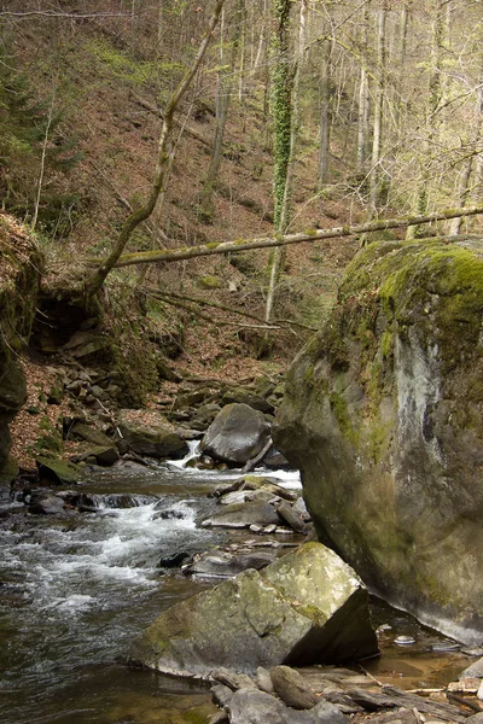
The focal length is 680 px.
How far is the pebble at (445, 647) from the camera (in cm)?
504.3
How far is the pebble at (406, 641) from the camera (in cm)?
523.0
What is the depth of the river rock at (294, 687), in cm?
388.9
